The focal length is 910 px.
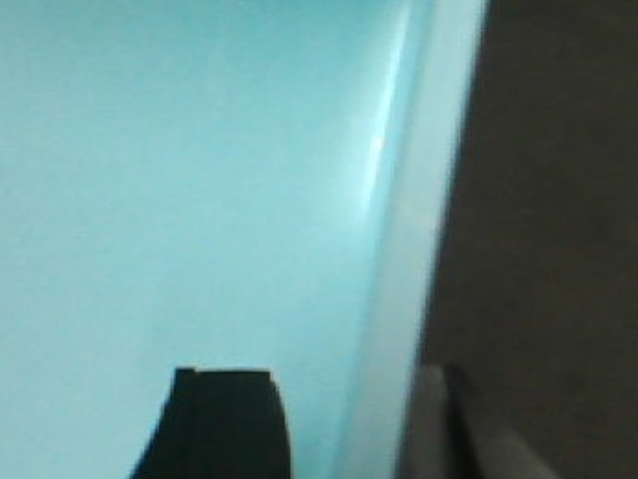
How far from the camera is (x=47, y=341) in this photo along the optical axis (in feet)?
0.629

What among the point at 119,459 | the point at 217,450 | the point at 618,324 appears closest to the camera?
the point at 217,450

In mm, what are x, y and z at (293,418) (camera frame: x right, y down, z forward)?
(-5, 37, 190)

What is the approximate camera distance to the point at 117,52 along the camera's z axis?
200 mm

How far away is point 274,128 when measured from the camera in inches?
7.94

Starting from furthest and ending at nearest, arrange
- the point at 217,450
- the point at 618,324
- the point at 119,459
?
the point at 618,324
the point at 119,459
the point at 217,450

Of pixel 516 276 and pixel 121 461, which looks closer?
pixel 121 461

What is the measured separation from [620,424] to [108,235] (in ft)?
1.331

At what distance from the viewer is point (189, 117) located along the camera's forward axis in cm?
20.0

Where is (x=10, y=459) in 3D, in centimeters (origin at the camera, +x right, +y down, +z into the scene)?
(-6.2, 4.4, 18.7)

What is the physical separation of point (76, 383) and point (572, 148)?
1.793 ft

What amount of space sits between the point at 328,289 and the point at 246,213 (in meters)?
0.024

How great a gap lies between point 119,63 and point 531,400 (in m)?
0.399

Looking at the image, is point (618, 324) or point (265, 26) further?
point (618, 324)

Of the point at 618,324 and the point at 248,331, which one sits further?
the point at 618,324

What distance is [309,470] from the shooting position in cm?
18.7

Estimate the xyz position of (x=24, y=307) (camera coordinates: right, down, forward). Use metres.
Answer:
(-0.062, 0.014, 0.193)

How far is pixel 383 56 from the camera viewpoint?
20.9 centimetres

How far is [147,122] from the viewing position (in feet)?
0.654

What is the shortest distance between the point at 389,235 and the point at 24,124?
116mm

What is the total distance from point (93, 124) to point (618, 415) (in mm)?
414

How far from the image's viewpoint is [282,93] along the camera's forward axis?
20.3 cm

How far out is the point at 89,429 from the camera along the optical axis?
0.190 meters
